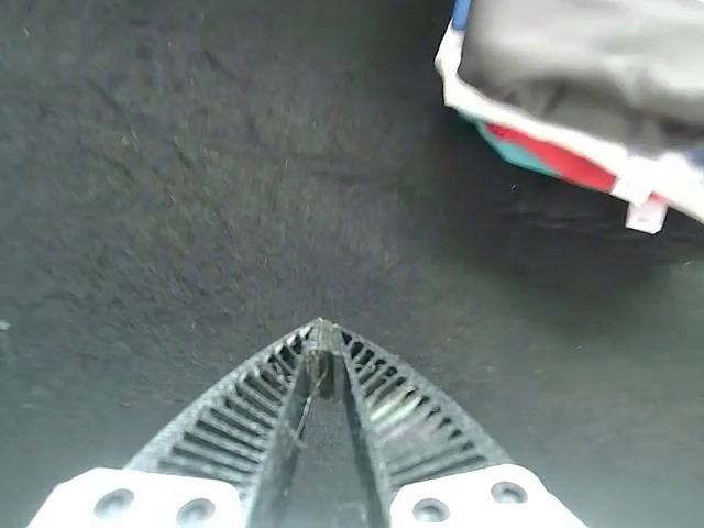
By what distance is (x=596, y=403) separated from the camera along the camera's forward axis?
0.800 ft

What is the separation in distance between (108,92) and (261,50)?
8.8cm

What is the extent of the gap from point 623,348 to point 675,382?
30 millimetres

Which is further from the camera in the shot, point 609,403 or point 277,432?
point 609,403

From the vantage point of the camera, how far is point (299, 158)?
27.4cm

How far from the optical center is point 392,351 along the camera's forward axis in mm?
241

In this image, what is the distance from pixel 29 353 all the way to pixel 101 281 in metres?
0.04

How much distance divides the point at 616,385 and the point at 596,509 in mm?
59

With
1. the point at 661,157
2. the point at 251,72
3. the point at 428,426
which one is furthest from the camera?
the point at 251,72

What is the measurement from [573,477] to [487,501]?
0.19 metres

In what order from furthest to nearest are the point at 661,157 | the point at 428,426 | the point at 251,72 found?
the point at 251,72 → the point at 661,157 → the point at 428,426

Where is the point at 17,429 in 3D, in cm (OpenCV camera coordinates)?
(-14.0, 7.3, 21.1)

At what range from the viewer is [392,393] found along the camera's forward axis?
103 millimetres

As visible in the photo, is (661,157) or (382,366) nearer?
(382,366)

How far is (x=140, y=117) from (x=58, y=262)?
0.09m

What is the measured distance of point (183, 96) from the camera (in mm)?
278

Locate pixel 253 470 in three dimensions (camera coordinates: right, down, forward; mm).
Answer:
(-16, 36, 84)

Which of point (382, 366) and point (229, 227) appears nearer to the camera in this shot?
point (382, 366)

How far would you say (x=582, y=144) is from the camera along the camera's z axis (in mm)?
227

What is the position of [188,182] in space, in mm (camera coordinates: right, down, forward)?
(-83, -39, 262)

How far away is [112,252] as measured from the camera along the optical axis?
0.802ft

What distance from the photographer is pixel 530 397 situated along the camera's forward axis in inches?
9.51

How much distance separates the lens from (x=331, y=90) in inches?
11.43
